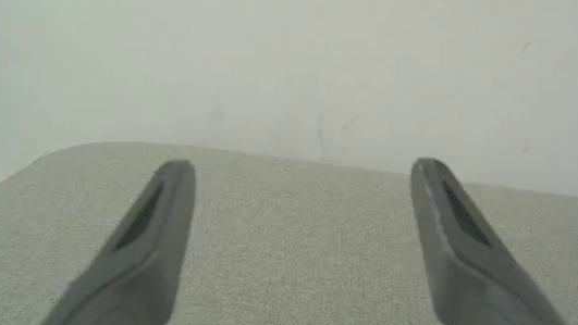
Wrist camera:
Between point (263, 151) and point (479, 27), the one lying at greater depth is point (263, 151).
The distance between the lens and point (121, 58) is 70.9 centimeters.
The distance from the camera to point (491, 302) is 7.2 centimeters.
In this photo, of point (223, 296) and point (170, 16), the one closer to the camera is point (223, 296).
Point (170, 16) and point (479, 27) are 38.0 centimeters apart.
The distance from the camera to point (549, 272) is 39.5 centimeters.
